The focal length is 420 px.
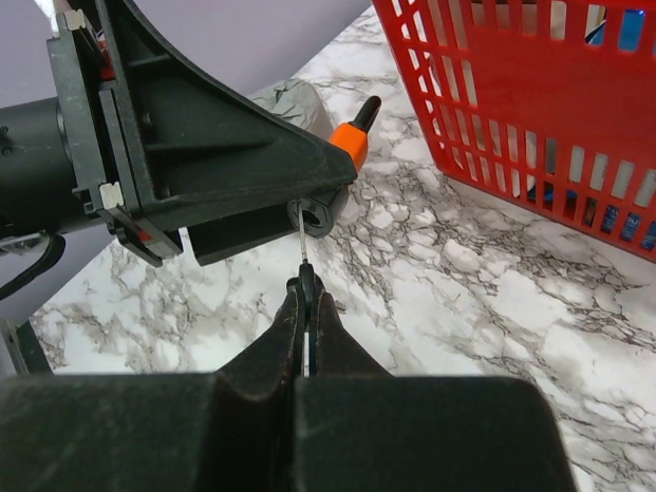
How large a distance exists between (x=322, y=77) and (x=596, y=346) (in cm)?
48.2

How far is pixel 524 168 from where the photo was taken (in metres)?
0.327

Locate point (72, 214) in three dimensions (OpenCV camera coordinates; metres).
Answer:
(-0.105, -0.013, 0.169)

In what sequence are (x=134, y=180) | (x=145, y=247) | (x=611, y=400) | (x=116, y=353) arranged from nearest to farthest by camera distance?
(x=134, y=180)
(x=145, y=247)
(x=611, y=400)
(x=116, y=353)

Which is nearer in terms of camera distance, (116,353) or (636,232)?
(636,232)

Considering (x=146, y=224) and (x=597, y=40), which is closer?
(x=146, y=224)

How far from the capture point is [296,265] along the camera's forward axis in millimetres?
432

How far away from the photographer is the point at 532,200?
0.359m

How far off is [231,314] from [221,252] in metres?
0.228

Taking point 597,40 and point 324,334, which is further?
point 597,40

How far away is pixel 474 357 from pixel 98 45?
0.314 m

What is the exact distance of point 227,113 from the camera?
0.543ft

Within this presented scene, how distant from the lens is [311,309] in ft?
0.421

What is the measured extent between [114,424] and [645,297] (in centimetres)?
38.1

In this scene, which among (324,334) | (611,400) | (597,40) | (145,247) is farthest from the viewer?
(611,400)

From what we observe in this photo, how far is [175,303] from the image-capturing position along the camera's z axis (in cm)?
45.7

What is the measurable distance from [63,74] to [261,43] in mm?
501

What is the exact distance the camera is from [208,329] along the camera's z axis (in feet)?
1.392

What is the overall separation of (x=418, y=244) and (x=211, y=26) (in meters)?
0.398

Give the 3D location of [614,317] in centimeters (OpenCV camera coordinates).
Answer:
(21.7, 5.4, 31.0)

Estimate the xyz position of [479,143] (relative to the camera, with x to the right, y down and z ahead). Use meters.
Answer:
(0.125, -0.085, 0.343)

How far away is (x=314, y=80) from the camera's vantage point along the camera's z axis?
1.978 feet

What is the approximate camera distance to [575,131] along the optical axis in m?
0.263
